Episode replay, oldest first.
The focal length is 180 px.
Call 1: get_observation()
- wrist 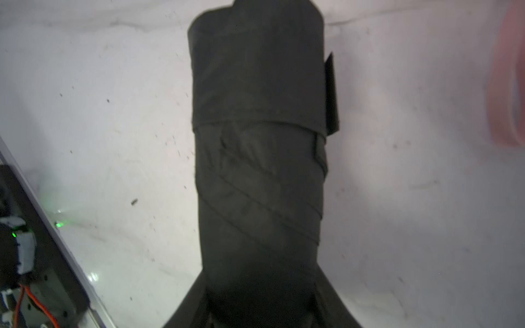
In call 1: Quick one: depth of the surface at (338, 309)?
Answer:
The distance between the lens and the surface at (338, 309) is 6.2 cm.
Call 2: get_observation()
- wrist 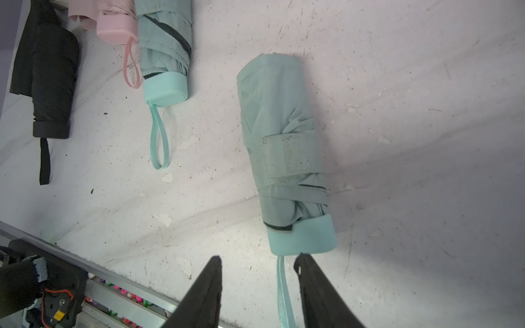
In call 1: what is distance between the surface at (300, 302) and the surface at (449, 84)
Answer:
Straight-line distance, the surface at (300, 302) to the surface at (449, 84): 12.0 cm.
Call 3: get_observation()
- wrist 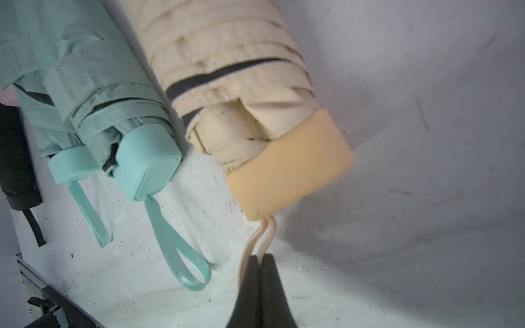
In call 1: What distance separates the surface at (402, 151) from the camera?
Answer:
The camera is separated from the surface at (402, 151) by 9.8 cm.
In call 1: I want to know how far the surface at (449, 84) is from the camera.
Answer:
The depth at the surface at (449, 84) is 9.3 cm.
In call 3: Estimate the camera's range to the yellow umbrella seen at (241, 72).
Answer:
The depth at the yellow umbrella seen at (241, 72) is 6.5 cm.
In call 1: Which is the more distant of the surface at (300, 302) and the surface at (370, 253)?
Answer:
Checking the surface at (300, 302) against the surface at (370, 253), the farther from the camera turns out to be the surface at (370, 253).
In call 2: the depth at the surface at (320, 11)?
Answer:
From where the picture was taken, the surface at (320, 11) is about 18.7 cm away.
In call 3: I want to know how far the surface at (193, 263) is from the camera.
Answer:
By my estimate, the surface at (193, 263) is 14.2 cm from the camera.
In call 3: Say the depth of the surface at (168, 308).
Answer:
Along the camera's viewing axis, the surface at (168, 308) is 17.7 cm out.
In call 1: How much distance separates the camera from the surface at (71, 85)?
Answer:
The surface at (71, 85) lies at roughly 18.0 cm from the camera.
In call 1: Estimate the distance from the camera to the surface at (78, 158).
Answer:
The depth of the surface at (78, 158) is 17.4 cm.
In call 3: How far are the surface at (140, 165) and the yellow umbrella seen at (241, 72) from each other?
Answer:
Going straight from the surface at (140, 165) to the yellow umbrella seen at (241, 72) covers 8.0 cm.
